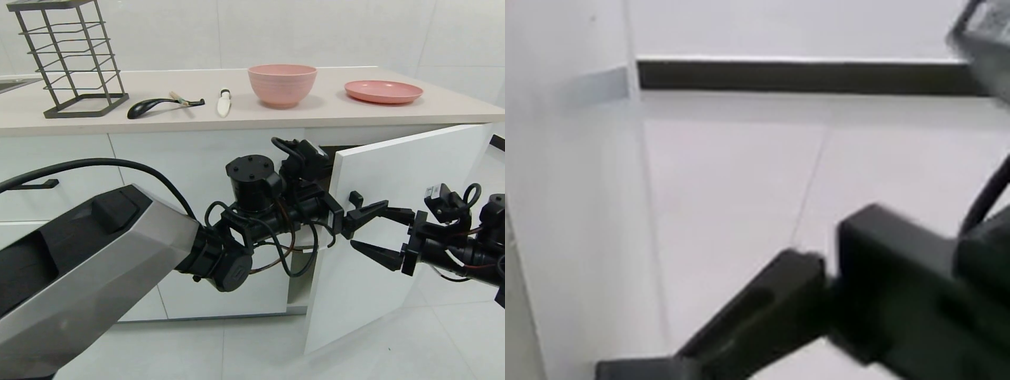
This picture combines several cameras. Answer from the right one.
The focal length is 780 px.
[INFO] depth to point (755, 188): 1.582 metres
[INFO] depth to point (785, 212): 1.517 metres
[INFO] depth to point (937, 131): 1.812 metres
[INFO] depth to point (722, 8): 1.734 metres
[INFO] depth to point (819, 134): 1.824 metres
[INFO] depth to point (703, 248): 1.396 metres
